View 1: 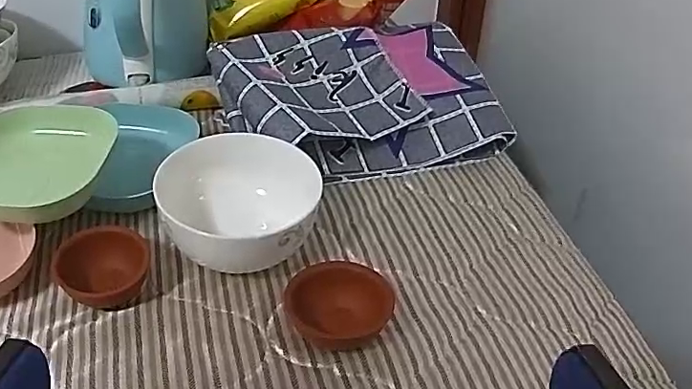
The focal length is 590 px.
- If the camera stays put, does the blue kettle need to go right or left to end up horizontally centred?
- right
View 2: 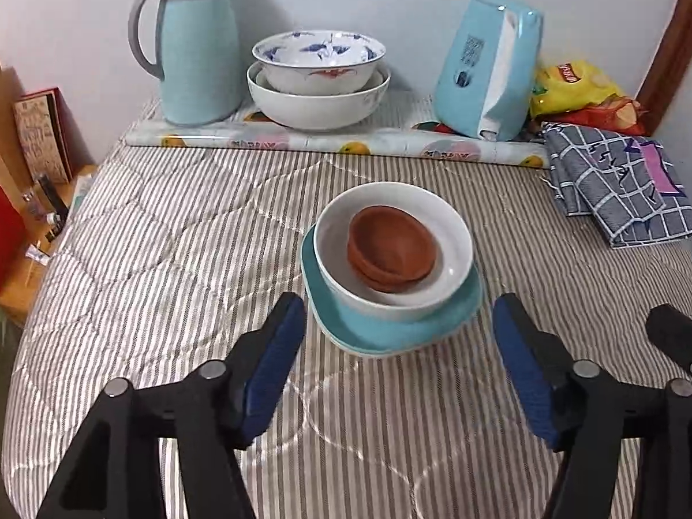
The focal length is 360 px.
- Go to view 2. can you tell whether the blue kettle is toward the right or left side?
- right
